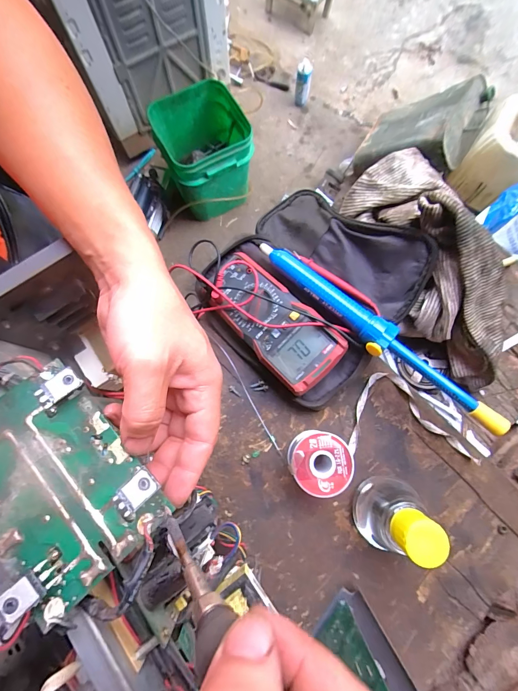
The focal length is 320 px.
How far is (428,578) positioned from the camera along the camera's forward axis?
0.374 meters

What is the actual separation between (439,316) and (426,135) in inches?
40.64

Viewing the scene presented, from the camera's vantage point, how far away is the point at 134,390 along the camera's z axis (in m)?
0.178

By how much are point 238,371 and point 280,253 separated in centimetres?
15.8

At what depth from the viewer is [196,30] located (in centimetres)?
111.2

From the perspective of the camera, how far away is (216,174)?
1142 millimetres

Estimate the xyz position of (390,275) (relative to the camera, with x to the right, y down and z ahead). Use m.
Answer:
(0.158, -0.085, 0.390)

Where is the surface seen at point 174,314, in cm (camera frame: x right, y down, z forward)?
(-5.1, -1.9, 19.5)

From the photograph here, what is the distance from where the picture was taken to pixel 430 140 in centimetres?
105.2

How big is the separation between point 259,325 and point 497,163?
1156 mm

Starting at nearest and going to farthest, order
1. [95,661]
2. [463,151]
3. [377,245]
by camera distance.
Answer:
1. [95,661]
2. [377,245]
3. [463,151]

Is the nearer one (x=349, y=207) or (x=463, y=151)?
(x=349, y=207)

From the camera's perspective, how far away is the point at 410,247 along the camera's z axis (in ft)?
1.207

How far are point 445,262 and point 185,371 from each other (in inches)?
12.17

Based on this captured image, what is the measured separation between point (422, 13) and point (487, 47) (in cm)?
38.1

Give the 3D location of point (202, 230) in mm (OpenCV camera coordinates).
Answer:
(-248, -508, 1428)

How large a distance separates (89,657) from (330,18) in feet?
7.286

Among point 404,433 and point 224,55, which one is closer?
point 404,433

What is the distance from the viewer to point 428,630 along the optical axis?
36.3cm

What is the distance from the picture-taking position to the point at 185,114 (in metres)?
1.221

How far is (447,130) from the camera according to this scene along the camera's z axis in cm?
100.7

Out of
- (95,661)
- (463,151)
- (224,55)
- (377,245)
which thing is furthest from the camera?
(224,55)

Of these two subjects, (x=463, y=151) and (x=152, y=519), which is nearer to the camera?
(x=152, y=519)
